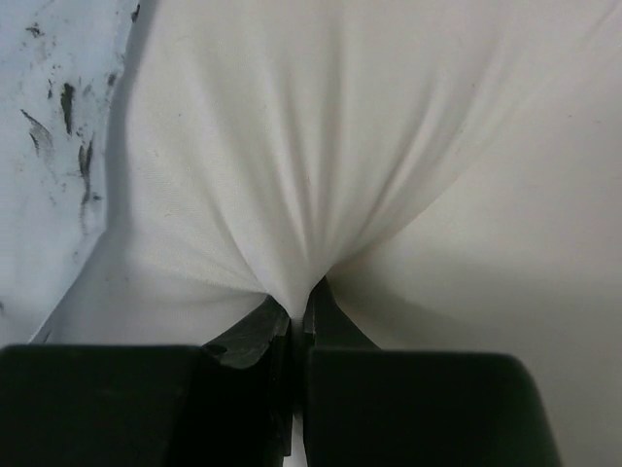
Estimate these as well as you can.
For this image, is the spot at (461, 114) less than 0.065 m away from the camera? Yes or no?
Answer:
no
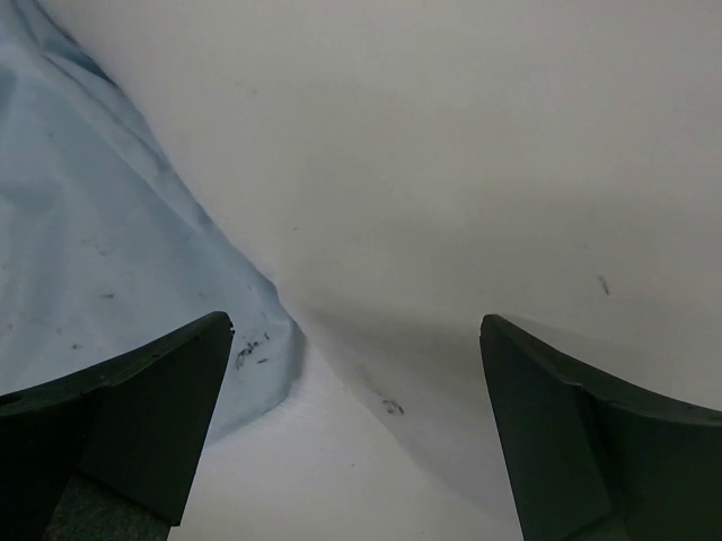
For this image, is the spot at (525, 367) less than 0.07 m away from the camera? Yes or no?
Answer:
no
